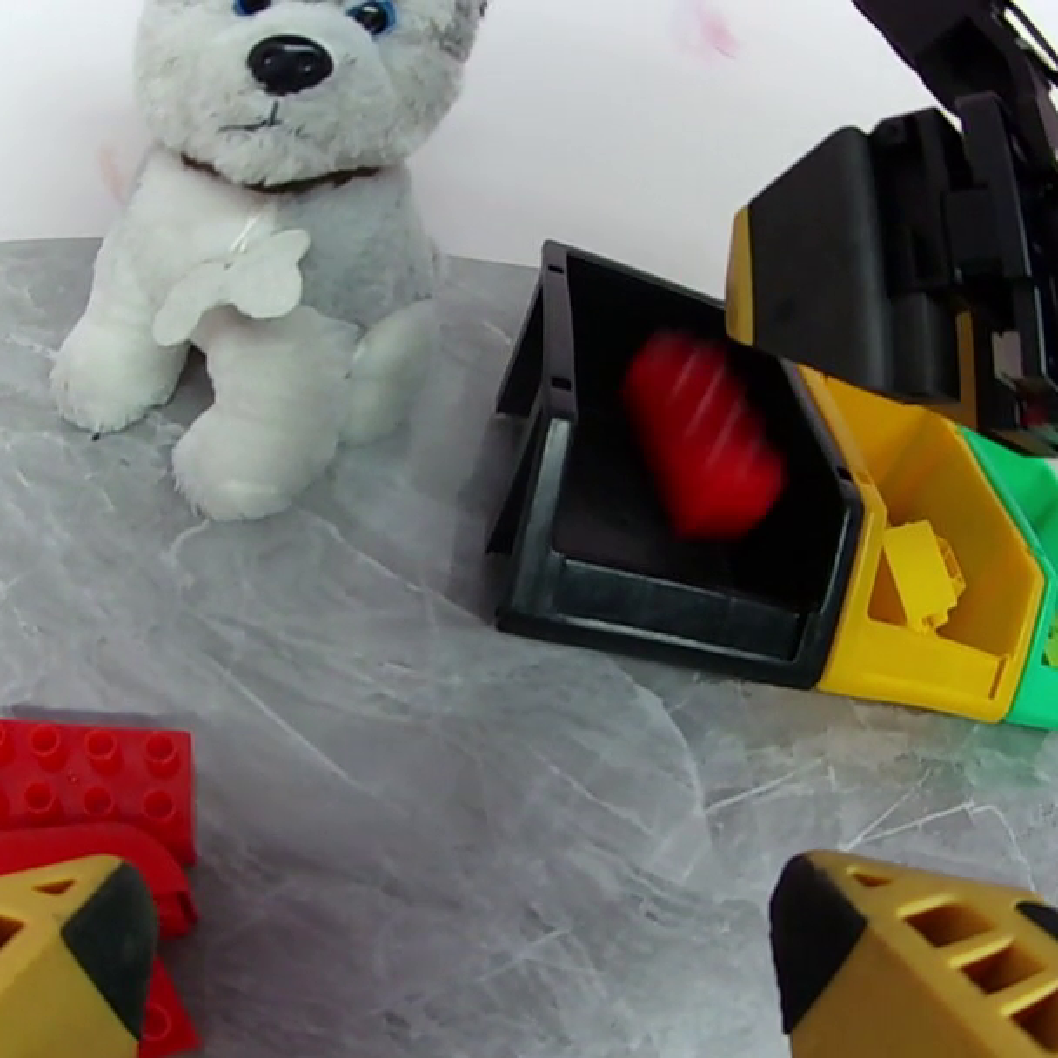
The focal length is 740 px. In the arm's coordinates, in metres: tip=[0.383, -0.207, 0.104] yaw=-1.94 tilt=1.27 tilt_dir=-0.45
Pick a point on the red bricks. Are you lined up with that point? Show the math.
Red bricks: at (79, 792)
Where the gripper would land if lowered vertically: (373, 999)
Gap right in the picture ~ -0.081 m
Gap up in the picture ~ 0.038 m
Picture right, in the arm's axes = (cos(yaw), sin(yaw)) = (cos(-1.94), sin(-1.94)) = (-0.361, -0.933)
Picture up, in the arm's axes = (-sin(yaw), cos(yaw)) = (0.933, -0.361)
Move = gap right * picture right + gap up * picture up = -0.081 * (-0.361, -0.933) + 0.038 * (0.933, -0.361) = (0.065, 0.062) m
New position = tip + move = (0.383, -0.207) + (0.065, 0.062) = (0.448, -0.145) m
Distance to move = sqrt(0.065**2 + 0.062**2) = 0.090 m
Lined up (within 0.02 m)? 0.090 >= 0.02, so no
